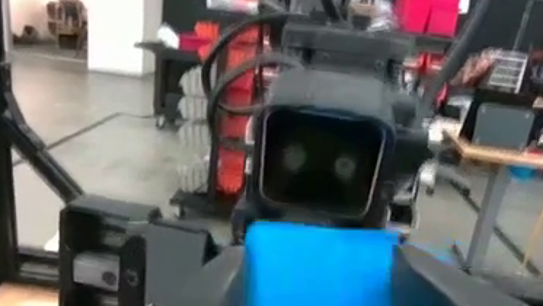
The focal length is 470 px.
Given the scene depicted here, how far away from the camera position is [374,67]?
0.234 meters

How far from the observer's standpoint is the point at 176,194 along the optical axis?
280.0cm

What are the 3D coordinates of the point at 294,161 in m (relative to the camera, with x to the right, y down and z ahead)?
(0.008, 0.003, 0.174)

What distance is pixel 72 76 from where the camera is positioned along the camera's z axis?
5.350 meters

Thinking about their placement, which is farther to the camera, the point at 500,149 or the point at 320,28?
the point at 500,149

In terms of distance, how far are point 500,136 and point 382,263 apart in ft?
7.427

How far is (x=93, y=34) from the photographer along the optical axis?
528.4cm

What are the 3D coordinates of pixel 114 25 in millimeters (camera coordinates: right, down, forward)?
(-1711, -1377, 5207)

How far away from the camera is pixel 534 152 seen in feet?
7.067

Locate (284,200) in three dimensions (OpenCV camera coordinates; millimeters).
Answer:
(5, 18, 177)

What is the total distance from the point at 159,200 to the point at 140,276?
2.746m

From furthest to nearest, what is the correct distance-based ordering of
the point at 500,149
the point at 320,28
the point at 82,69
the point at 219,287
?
the point at 82,69 → the point at 500,149 → the point at 320,28 → the point at 219,287

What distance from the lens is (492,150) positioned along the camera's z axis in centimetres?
209.1

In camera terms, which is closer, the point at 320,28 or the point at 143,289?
the point at 143,289

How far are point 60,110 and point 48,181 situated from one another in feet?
14.416

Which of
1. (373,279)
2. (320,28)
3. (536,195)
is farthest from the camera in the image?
(536,195)

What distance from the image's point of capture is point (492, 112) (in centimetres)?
211.5

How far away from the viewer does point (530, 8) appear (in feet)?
15.194

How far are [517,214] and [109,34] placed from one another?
4.387 meters

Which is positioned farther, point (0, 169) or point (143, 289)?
point (0, 169)

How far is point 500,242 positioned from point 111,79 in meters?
4.359

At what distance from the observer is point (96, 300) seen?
185mm

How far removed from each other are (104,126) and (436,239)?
2.911 m
